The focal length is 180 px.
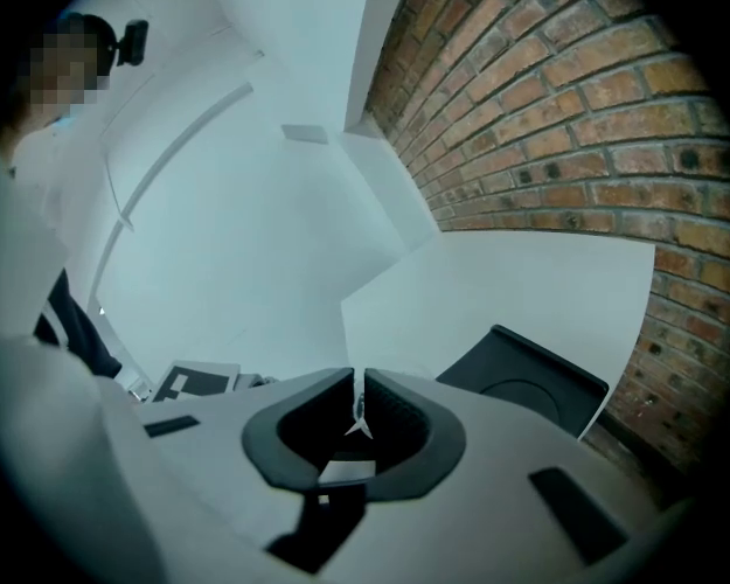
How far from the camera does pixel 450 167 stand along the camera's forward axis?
49.0cm

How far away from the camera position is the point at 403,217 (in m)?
0.781

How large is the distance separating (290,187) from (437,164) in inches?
27.63

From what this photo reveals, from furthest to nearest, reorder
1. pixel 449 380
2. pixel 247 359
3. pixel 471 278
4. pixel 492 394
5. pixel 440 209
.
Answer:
pixel 247 359, pixel 440 209, pixel 471 278, pixel 449 380, pixel 492 394

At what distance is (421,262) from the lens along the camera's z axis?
2.166 feet

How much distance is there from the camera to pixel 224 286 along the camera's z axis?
85.9cm

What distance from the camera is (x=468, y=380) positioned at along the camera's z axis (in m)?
0.150

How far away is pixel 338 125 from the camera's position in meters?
0.601

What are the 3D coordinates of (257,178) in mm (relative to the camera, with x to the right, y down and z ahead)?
(-563, -595, 740)

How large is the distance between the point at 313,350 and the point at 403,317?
809 mm

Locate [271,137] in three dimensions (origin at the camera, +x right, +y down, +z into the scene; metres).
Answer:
(-0.499, -0.825, 0.688)

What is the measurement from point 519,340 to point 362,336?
0.383 m

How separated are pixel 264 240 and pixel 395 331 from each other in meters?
0.820

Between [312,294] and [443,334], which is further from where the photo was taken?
[312,294]

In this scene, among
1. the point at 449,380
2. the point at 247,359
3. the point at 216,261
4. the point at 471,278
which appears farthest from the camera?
the point at 247,359

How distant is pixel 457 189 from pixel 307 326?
995mm

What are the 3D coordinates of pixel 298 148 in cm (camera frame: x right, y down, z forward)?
(-34.8, -74.8, 73.4)

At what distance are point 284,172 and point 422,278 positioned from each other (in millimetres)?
858

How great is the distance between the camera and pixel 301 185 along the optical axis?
79.2cm

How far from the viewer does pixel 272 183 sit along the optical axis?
0.764 meters

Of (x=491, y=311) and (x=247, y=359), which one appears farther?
(x=247, y=359)

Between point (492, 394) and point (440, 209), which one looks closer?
point (492, 394)

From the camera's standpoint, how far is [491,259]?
0.397m
